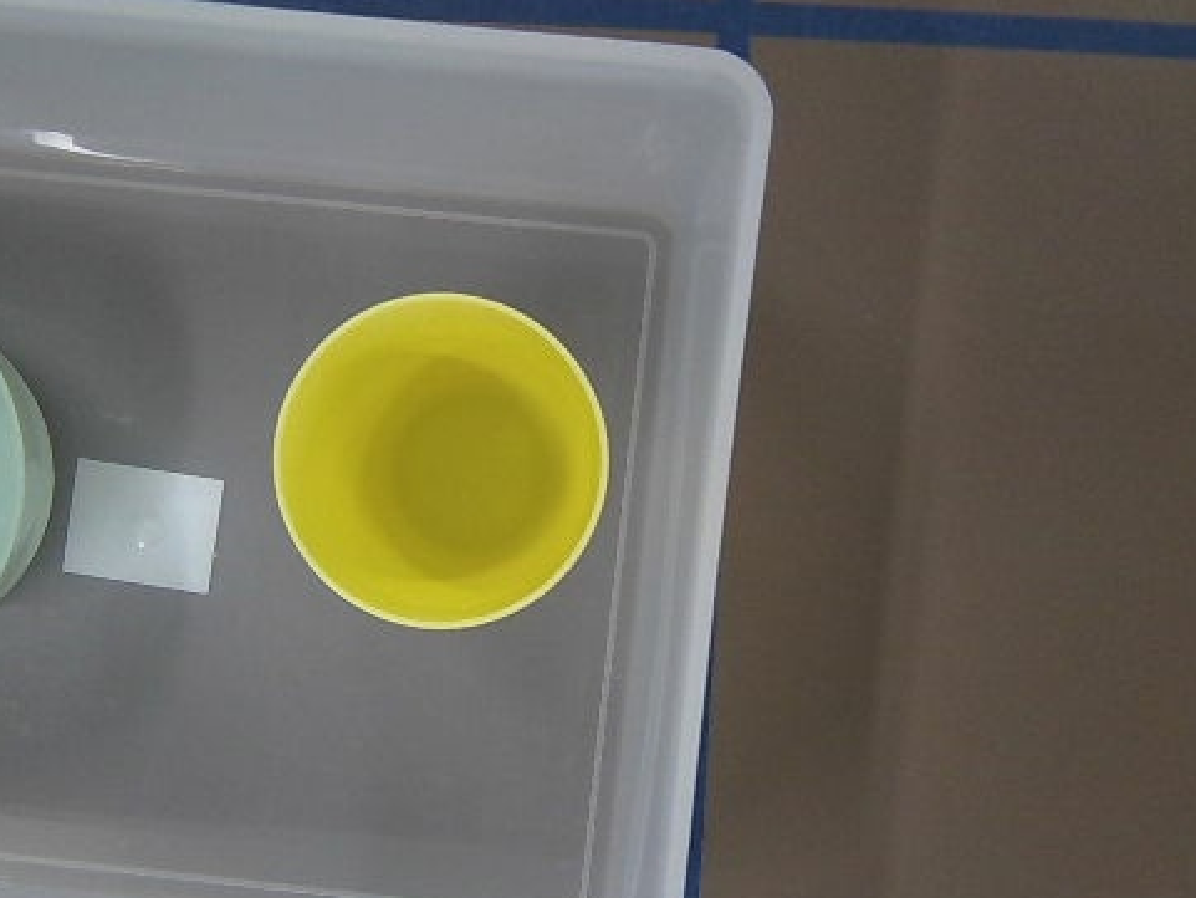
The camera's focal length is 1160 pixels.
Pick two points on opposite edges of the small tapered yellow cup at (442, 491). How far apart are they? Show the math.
Real size ≈ 7.8 cm
Opposite edges: (442, 292), (442, 630)
Size in the image = 630 − 292 = 338 px
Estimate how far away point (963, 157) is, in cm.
34.1
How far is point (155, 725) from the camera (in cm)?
35.0
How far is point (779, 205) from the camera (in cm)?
34.3
